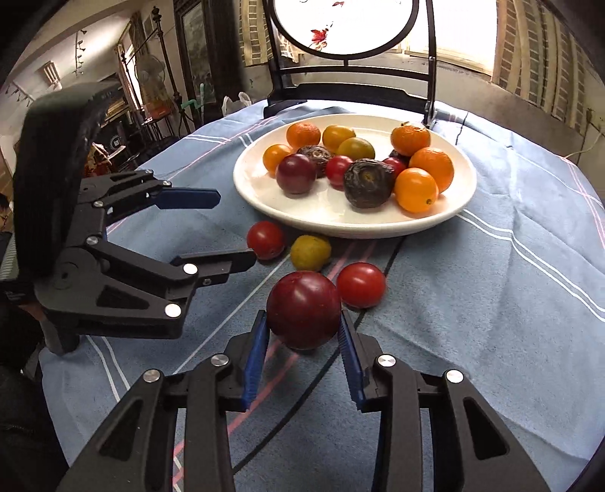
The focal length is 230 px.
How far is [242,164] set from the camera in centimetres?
23.1

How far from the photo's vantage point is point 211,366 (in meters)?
0.07

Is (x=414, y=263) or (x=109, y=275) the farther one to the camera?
(x=414, y=263)

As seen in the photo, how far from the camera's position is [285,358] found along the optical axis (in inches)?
5.09

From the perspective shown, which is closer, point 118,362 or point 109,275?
point 109,275

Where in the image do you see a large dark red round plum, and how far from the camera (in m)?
(303,309), 0.104 m

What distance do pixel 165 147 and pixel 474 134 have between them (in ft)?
10.53

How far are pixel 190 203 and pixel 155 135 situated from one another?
145.47 inches

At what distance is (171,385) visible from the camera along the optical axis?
6.4cm

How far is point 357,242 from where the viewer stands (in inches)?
7.05

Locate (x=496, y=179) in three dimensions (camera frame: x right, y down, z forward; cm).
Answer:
(25.8, -10.5, 22.0)

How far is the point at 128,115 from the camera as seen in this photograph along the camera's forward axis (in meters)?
2.76

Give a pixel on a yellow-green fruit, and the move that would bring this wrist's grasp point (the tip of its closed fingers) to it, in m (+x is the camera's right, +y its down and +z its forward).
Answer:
(311, 253), offset (0.004, -0.040, 0.025)

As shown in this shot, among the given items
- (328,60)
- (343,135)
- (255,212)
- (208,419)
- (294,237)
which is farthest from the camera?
(328,60)

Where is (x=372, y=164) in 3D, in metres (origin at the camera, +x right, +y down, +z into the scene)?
(0.057, -0.078, 0.178)

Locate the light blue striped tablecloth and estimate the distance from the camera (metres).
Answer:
(492, 303), 0.125 metres

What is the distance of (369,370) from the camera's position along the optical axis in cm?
7.3

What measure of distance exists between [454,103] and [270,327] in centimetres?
113.7

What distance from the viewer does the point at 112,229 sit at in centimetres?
25.3

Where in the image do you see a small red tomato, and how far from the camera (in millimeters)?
(361, 285), 132 millimeters

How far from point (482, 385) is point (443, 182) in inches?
6.48

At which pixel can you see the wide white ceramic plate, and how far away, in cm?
(463, 197), 15.5 cm
